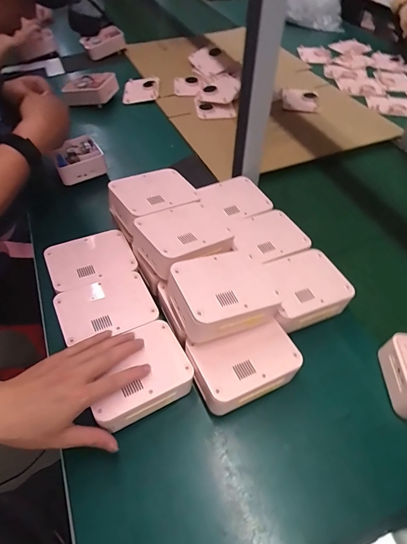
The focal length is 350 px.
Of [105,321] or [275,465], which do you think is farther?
[105,321]

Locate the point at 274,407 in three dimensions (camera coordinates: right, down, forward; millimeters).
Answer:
(91, 173, 444)

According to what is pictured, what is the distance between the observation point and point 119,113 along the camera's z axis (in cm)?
96.8

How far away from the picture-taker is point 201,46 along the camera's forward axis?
1026 millimetres

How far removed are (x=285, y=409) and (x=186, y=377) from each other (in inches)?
5.30

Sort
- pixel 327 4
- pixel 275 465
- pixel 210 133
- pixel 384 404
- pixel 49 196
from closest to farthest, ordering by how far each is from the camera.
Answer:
1. pixel 275 465
2. pixel 384 404
3. pixel 49 196
4. pixel 210 133
5. pixel 327 4

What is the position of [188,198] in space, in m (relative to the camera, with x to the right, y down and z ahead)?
(-0.023, -0.117, 0.551)

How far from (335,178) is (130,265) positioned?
500 mm

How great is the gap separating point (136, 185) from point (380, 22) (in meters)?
1.312

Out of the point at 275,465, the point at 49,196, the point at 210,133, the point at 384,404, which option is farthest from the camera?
the point at 210,133

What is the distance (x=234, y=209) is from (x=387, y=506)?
44.7 cm

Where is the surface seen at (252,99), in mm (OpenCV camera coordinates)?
(78, -274, 554)

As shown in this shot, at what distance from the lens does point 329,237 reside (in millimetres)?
648

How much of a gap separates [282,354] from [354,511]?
17.8 centimetres

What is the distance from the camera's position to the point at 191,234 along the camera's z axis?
0.490m

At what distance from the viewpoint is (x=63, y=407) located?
0.355 m

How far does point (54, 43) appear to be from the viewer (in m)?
1.195

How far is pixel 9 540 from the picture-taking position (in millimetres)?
372

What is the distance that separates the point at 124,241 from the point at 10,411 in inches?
12.05

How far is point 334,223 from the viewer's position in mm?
687

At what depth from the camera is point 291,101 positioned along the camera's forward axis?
88.5 cm

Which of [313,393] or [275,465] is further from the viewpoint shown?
[313,393]

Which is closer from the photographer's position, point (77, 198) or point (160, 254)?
point (160, 254)
